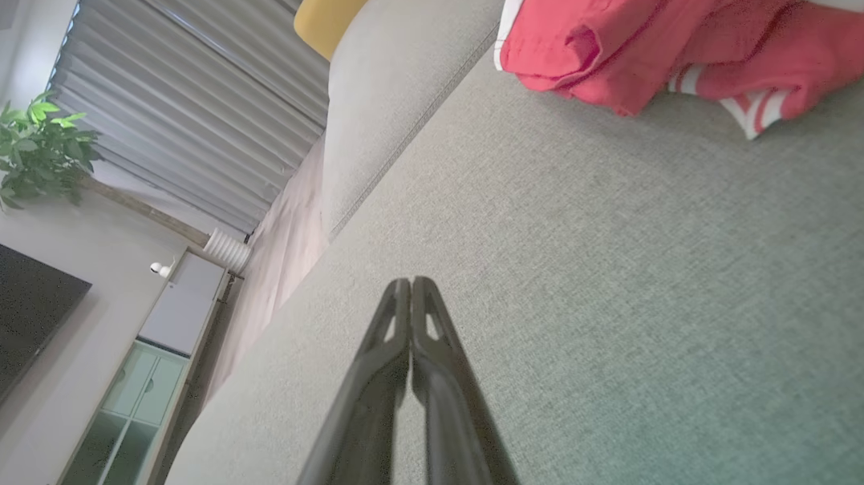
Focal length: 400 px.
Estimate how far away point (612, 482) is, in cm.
13.2
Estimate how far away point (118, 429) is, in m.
1.946
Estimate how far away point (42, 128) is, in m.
2.757
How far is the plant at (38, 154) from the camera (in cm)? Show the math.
Actual size ≈ 73.8 cm
Endpoints: (35, 97), (41, 197)
Size in pixels = √((41 − 35)² + (197 − 97)²) = 100 px
Depth = focal length × actual size ÷ size in pixels = 400 × 73.8 ÷ 100 = 295.2 cm
